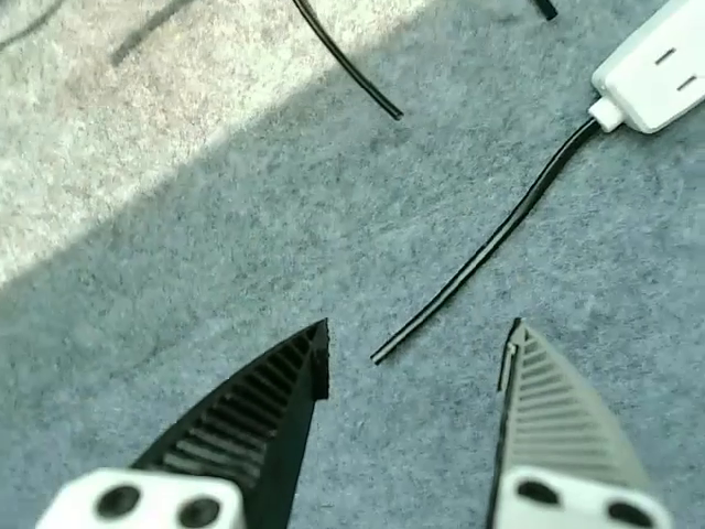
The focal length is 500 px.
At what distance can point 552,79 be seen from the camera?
0.619 ft

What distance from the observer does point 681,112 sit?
0.172 meters

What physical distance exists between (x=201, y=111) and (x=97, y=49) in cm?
4.8

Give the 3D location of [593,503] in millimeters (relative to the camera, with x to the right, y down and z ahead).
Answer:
(35, 34, 72)

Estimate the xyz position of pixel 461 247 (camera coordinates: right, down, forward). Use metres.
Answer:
(0.046, -0.008, 0.210)

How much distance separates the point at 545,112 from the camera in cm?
19.2

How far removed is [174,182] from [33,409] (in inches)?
5.78

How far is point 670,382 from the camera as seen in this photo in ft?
0.718

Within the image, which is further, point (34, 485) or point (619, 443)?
point (34, 485)

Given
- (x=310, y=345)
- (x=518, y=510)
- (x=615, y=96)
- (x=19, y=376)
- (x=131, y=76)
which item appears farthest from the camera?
(x=19, y=376)

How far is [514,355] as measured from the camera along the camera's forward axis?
0.111m

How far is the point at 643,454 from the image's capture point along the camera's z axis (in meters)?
0.230

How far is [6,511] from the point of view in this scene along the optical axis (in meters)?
0.281

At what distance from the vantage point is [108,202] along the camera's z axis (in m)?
0.221

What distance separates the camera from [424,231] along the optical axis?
0.210 metres

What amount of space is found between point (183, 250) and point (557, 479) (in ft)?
0.613

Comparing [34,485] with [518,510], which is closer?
[518,510]

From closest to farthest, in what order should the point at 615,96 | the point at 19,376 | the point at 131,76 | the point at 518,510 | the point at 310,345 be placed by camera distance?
the point at 518,510 < the point at 310,345 < the point at 615,96 < the point at 131,76 < the point at 19,376

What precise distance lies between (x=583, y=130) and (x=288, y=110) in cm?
11.5

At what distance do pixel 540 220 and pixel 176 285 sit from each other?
6.38 inches

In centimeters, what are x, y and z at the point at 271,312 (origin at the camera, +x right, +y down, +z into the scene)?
(-3.8, 2.1, 22.8)

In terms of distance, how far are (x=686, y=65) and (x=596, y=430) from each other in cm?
14.2
